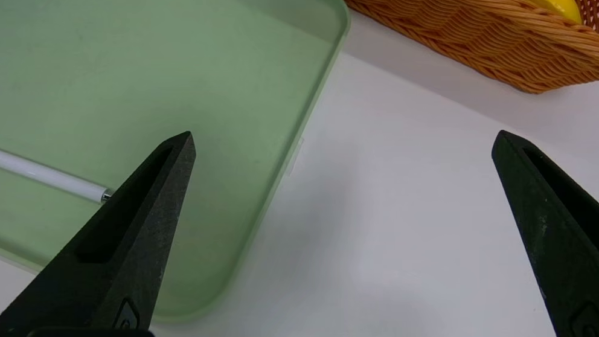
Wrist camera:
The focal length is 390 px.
The depth of the spot at pixel column 397, row 90 is 299 mm.
The z-distance from the camera to the spot at pixel column 303, row 39 is 298 mm.
Looking through the camera, the spot at pixel column 301, row 129 is about 266 mm away.
The spot at pixel column 270, row 255 has a depth from the camera of 236 mm.
Between the spot at pixel column 270, row 255 and the spot at pixel column 218, row 206, the distance is 44 mm.
In this image, the depth of the spot at pixel column 218, row 206 is roughly 241 mm.
The vector from the spot at pixel column 426, row 9 to the spot at pixel column 301, row 129 has a length of 126 mm.
In this image, the depth of the spot at pixel column 426, row 9 is roughly 278 mm.
